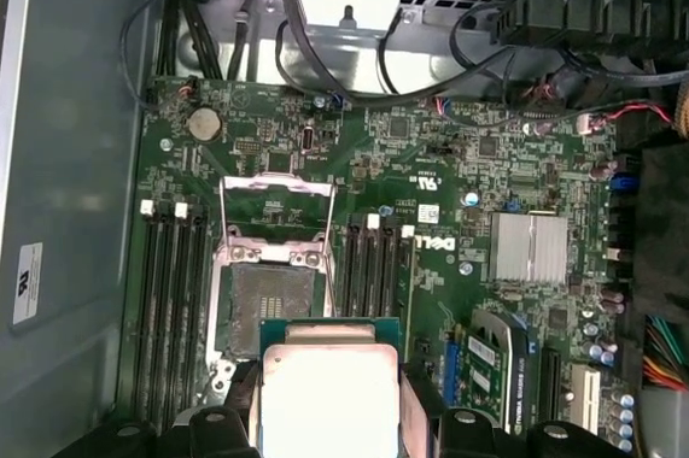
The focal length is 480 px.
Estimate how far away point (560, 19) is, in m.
0.235
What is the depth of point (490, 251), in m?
0.303
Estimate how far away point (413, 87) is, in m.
0.322
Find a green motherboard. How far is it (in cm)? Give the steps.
Pixel: (437, 192)
Opposite edges: (130, 251), (606, 274)
Apparent size = √((606 - 130)² + (274 - 251)²) = 477 px
Real size ≈ 30.2 cm
Distance = focal length × real size / apparent size = 480 × 30.2 / 477 = 30.4 cm
